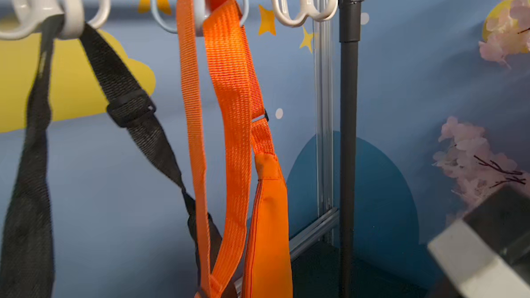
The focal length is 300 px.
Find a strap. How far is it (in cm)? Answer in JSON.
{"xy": [27, 266], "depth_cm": 17.4}
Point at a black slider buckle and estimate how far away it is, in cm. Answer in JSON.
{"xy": [122, 113], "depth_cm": 19.8}
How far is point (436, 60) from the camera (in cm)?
63.3
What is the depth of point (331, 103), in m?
0.809
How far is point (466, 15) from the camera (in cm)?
58.2
